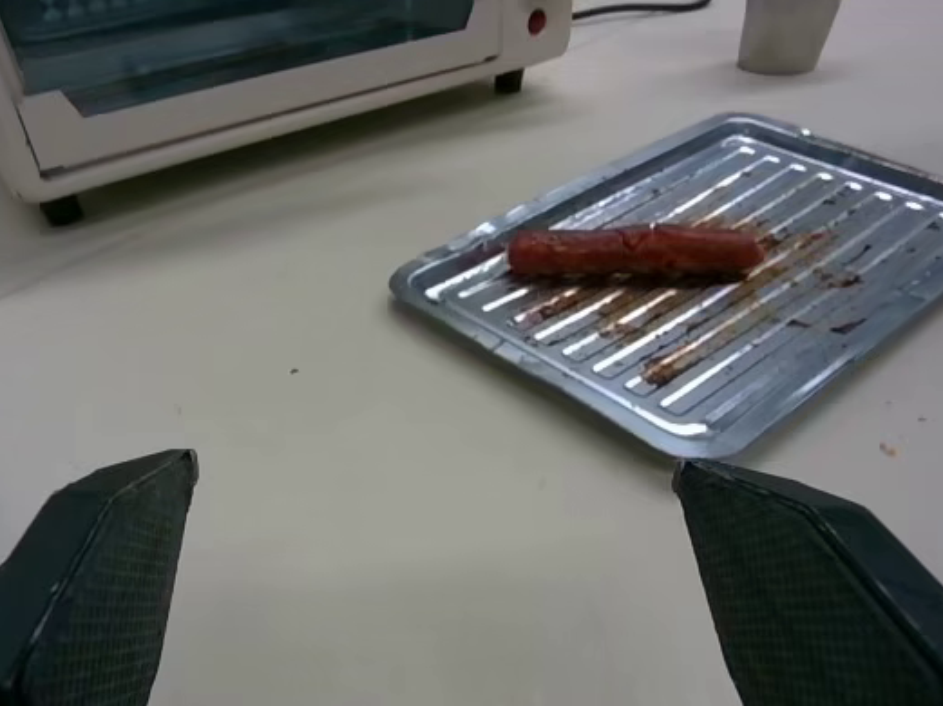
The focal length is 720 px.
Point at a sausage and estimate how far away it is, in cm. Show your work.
Pixel: (666, 250)
Edges: (507, 250), (762, 250)
Apparent size = 762 − 507 = 255 px
True size ≈ 9.2 cm
Distance from the camera = focal length × true size / apparent size = 720 × 9.2 / 255 = 26.0 cm
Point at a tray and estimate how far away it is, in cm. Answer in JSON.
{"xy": [690, 368], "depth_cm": 22.5}
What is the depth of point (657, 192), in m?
0.32
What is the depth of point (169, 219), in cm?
35.5
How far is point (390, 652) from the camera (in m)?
0.16
